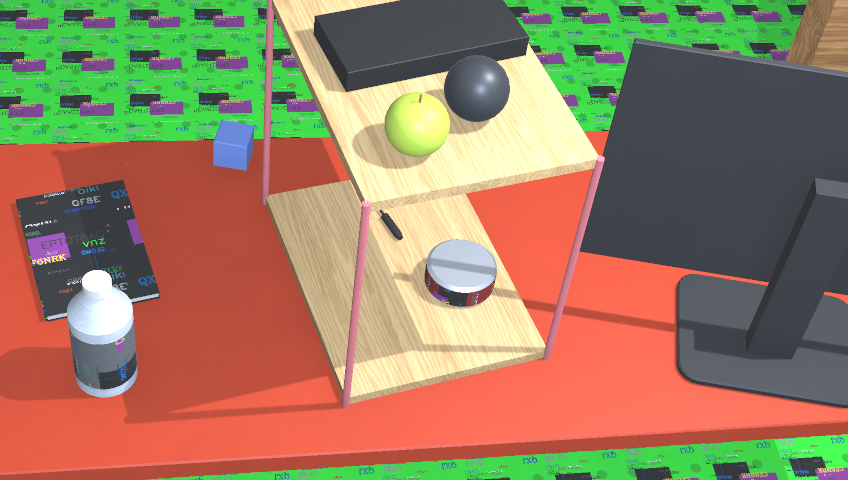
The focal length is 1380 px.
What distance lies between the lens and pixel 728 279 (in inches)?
68.08

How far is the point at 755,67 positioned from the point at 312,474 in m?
1.332

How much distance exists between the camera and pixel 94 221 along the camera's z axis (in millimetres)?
1685

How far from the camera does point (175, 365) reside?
156.4cm

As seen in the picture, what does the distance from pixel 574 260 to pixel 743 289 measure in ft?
1.072

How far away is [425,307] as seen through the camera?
1643 millimetres

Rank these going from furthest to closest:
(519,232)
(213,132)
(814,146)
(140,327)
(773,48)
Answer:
1. (773,48)
2. (213,132)
3. (519,232)
4. (140,327)
5. (814,146)

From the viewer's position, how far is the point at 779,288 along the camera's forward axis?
1566 millimetres

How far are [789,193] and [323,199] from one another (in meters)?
0.579

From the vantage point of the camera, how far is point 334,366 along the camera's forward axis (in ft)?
5.151

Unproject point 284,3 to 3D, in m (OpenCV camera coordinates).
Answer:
(-0.152, -0.258, 1.506)

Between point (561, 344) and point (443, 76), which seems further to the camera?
point (561, 344)

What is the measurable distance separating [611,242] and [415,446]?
0.323m

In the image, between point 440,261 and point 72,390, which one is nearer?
point 72,390

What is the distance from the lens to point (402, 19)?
1.465m

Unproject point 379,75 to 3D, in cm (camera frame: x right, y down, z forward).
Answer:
(-4.6, -16.9, 141.9)

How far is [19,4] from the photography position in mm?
3239
